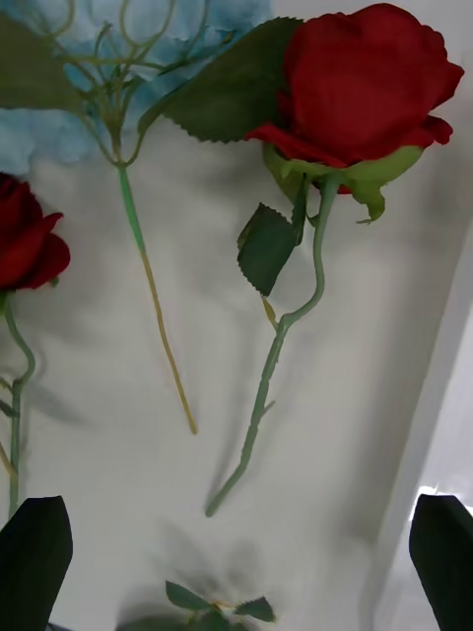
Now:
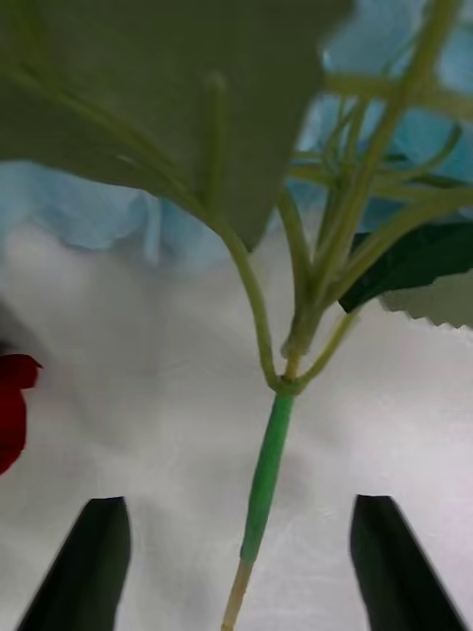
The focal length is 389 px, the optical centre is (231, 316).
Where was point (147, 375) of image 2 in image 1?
[114, 216]
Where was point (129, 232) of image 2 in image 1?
[86, 151]
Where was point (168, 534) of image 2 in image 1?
[146, 292]
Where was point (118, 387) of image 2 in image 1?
[104, 226]
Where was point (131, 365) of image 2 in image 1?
[106, 213]
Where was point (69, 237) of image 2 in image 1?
[63, 162]
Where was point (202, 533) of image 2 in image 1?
[161, 287]
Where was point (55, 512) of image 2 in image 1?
[95, 296]
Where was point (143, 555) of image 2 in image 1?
[138, 306]
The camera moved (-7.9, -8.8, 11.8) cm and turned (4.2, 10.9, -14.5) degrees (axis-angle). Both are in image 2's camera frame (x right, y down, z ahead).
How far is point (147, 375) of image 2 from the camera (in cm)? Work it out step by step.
Match in image 1: (114, 216)
Lens distortion: small
Corrected for the turn = (114, 216) rotated by (-4.2, -10.9, 14.5) degrees = (59, 203)
Disparity in y = 203 - 375 = -172 px
Pixels from centre = 203 - 316 = -113 px
Depth = (focal length * move down - pixels from centre * move ahead) / disparity = (389 * (-8.8) - (-113) * 11.8) / (-172) = (-3423.2 - (-1333.4)) / (-172) = -2089.8 / (-172) = 12.2 cm
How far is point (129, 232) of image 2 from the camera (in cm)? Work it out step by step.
Match in image 1: (86, 151)
Lens distortion: small
Corrected for the turn = (86, 151) rotated by (-4.2, -10.9, 14.5) degrees = (48, 130)
Disparity in y = 130 - 232 = -102 px
Pixels from centre = 130 - 316 = -186 px
Depth = (focal length * move down - pixels from centre * move ahead) / disparity = (389 * (-8.8) - (-186) * 11.8) / (-102) = (-3423.2 - (-2194.8)) / (-102) = -1228.4 / (-102) = 12.0 cm
